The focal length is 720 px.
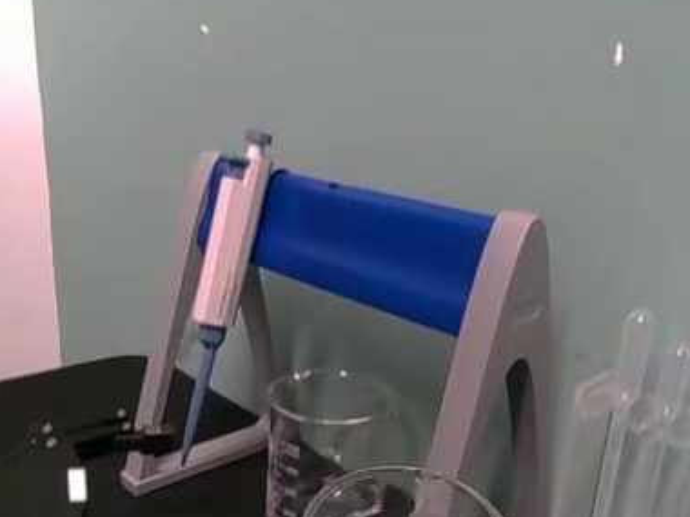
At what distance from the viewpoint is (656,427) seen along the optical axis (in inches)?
14.02

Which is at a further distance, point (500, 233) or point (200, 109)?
point (200, 109)

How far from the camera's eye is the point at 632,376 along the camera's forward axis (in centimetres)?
37.0

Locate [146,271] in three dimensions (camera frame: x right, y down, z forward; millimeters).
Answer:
(-240, 17, 874)

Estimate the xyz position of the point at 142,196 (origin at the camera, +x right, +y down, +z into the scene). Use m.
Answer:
(-0.236, -0.071, 0.854)

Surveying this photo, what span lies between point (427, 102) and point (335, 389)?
228 mm

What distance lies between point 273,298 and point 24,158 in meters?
0.53

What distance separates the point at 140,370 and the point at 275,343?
0.686 feet

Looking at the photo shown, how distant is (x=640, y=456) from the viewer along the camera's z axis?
430 mm

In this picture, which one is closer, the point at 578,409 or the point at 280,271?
the point at 578,409

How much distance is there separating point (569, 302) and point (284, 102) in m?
0.32

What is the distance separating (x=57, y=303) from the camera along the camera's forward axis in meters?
1.09

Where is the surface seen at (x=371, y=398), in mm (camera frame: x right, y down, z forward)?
(20, 108, 541)

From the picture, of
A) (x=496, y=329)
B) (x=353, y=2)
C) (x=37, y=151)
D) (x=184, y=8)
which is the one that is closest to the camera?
(x=496, y=329)

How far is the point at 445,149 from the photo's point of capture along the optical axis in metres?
0.52

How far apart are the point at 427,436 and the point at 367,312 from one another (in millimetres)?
114

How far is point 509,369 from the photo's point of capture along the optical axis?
1.355ft

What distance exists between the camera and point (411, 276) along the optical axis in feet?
1.37

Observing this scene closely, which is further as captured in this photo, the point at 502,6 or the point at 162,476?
the point at 162,476

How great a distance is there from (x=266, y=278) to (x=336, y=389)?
0.17 meters

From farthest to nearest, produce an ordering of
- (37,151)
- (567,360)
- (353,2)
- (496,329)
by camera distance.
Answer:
1. (37,151)
2. (353,2)
3. (567,360)
4. (496,329)

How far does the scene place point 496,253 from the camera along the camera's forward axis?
14.71 inches

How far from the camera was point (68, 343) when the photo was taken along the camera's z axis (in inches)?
42.62
